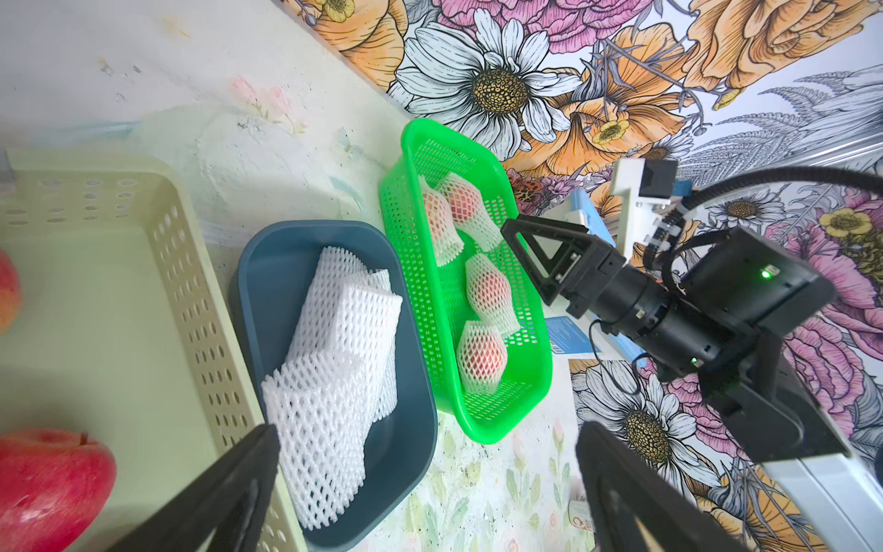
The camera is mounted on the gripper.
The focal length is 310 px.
The end effector points straight at the smooth red apple @ (65, 481) after shifting 0.179 m to the left and 0.068 m down.
The dark blue bin @ (280, 255) is located 0.266 m from the end effector's fingertips.
From where the picture was taken, the smooth red apple @ (65, 481) is about 0.151 m away.
